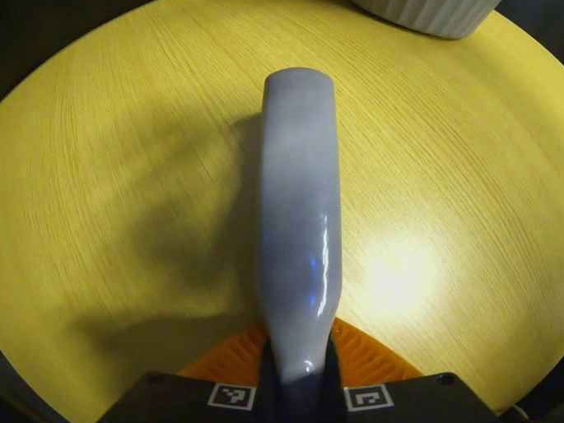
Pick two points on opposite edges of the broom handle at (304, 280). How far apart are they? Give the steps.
Actual span ≈ 3.5 cm
Edge pixels: (258, 280), (341, 280)
Span in the image = 341 − 258 = 83 px
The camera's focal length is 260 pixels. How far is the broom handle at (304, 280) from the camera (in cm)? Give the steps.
Distance from the camera = focal length × actual span / span in the image = 260 × 3.5 / 83 = 11.0 cm
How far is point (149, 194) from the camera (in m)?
0.155
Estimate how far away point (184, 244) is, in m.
0.150
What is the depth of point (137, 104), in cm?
17.0
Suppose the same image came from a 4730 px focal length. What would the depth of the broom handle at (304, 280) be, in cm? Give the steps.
Distance from the camera = focal length × actual span / span in the image = 4730 × 3.5 / 83 = 199.5 cm
